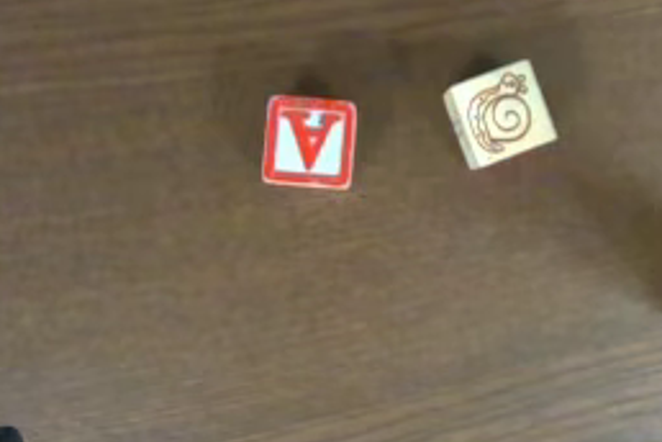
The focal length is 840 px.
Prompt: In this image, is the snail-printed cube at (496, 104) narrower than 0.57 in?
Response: nope

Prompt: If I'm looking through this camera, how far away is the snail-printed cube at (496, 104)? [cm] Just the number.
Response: 29.3

